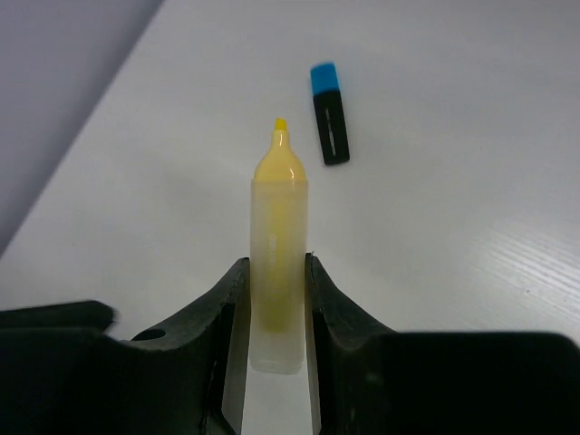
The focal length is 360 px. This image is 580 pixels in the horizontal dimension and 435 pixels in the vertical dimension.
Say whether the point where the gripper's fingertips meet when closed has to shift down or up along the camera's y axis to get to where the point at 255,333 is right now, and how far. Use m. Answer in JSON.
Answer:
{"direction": "down", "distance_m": 0.024}

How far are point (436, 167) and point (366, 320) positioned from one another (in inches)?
9.76

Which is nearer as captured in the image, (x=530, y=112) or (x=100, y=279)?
(x=530, y=112)

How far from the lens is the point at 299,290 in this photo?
0.459 feet

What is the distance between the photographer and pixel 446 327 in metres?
0.266

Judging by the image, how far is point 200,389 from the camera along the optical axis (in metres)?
0.062

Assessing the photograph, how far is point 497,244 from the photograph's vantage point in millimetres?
269

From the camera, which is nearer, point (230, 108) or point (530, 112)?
point (530, 112)

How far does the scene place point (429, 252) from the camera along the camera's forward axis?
0.283 meters

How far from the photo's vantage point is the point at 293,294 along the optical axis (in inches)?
5.43

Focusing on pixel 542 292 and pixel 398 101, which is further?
pixel 398 101

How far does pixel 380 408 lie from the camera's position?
0.125 feet

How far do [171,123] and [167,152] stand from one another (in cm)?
3.6

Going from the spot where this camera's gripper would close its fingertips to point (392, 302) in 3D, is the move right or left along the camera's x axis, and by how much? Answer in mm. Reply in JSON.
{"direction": "right", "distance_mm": 85}

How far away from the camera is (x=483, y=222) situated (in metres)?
0.276

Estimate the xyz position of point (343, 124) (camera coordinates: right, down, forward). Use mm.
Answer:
(46, -87, 325)

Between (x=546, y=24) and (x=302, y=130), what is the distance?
0.738ft

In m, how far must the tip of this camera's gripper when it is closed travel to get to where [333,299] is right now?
0.054

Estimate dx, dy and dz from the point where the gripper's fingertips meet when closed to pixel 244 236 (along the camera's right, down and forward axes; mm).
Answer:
(-40, -4, 190)

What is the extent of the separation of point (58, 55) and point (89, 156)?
12.7 centimetres

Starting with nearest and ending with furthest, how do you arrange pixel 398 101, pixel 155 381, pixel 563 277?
pixel 155 381
pixel 563 277
pixel 398 101

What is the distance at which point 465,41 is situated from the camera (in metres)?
0.318

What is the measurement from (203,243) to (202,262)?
1.9cm

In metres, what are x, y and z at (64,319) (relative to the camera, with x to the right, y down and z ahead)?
(-0.085, 0.037, 0.133)

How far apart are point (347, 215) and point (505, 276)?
12.9cm

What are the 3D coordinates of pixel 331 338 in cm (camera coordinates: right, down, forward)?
(0.8, 2.3, 6.9)

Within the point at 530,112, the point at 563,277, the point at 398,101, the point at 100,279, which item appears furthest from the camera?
the point at 100,279
